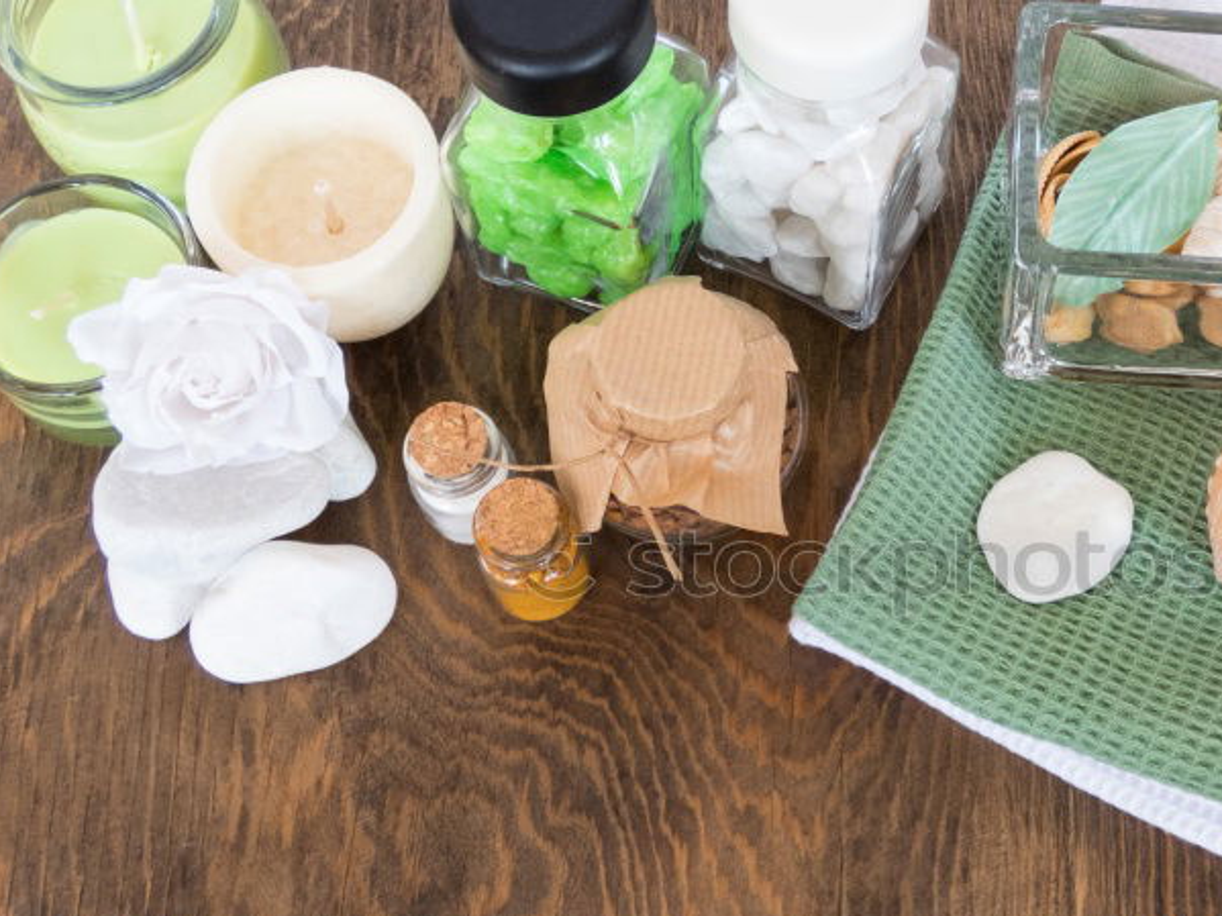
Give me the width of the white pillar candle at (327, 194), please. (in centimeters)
Probably around 7.4 cm.
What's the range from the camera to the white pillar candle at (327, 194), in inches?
About 18.6 in.
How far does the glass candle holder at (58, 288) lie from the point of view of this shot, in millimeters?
Close to 476 mm.
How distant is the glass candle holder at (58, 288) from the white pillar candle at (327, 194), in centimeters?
It comes to 7.7 cm.
